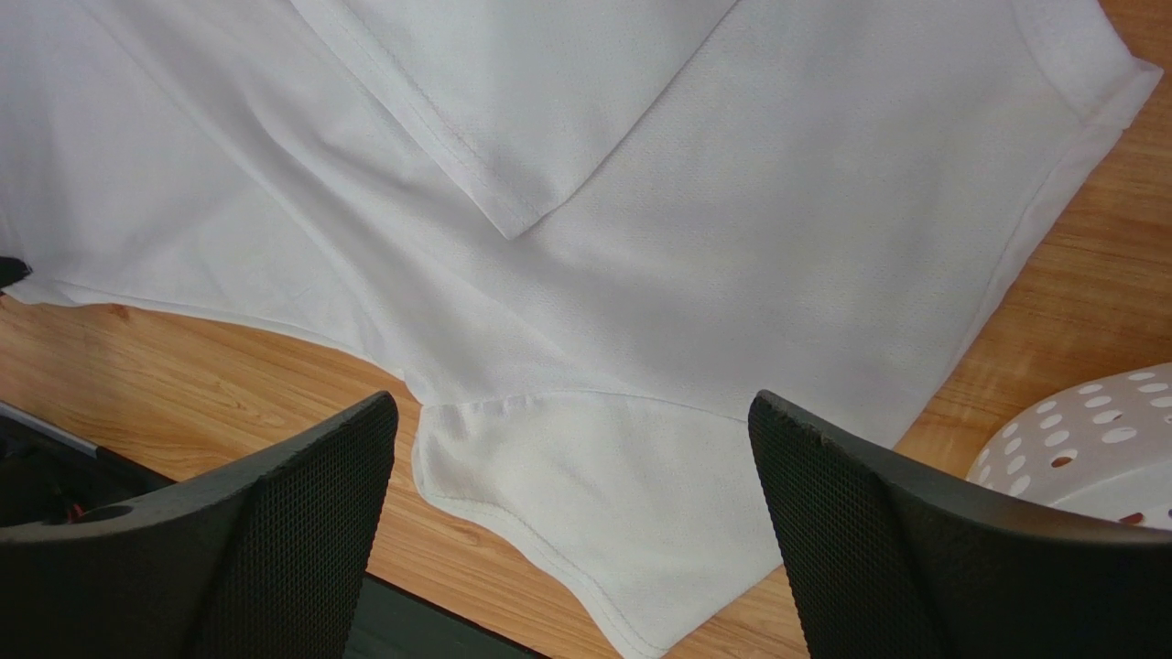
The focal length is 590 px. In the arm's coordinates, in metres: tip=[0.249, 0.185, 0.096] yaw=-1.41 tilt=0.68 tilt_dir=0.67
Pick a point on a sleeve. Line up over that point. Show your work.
Sleeve: at (606, 509)
Going straight down, the gripper lands at: (660, 312)
Error right in the picture ~ -0.022 m
Error up in the picture ~ -0.094 m
Picture right, in the arm's axes = (cos(yaw), sin(yaw)) = (cos(-1.41), sin(-1.41)) = (0.160, -0.987)
Picture up, in the arm's axes = (-sin(yaw), cos(yaw)) = (0.987, 0.160)
Move = error right * picture right + error up * picture up = -0.022 * (0.160, -0.987) + (-0.094) * (0.987, 0.160) = (-0.096, 0.007) m
Target = tip + move = (0.249, 0.185) + (-0.096, 0.007) = (0.153, 0.192) m
Length of the move = sqrt((-0.096)**2 + 0.007**2) = 0.096 m
Lined up to begin with (within 0.02 m)? 0.096 >= 0.02, so no
